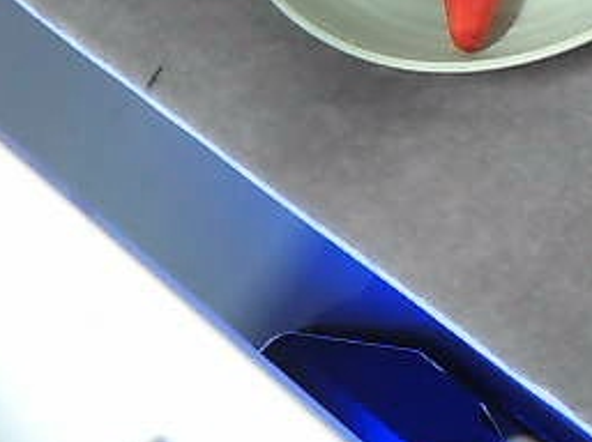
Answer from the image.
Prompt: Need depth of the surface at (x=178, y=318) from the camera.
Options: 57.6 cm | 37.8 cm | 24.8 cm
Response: 37.8 cm

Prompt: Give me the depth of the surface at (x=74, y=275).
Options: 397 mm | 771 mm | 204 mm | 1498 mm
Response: 397 mm

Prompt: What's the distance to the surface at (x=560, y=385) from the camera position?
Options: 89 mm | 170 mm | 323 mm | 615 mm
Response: 323 mm

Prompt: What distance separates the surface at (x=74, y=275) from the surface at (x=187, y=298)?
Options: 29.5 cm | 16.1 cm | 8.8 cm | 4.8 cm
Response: 4.8 cm

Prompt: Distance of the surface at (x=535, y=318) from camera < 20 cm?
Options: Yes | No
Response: No

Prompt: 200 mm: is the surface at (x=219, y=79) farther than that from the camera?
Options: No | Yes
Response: Yes

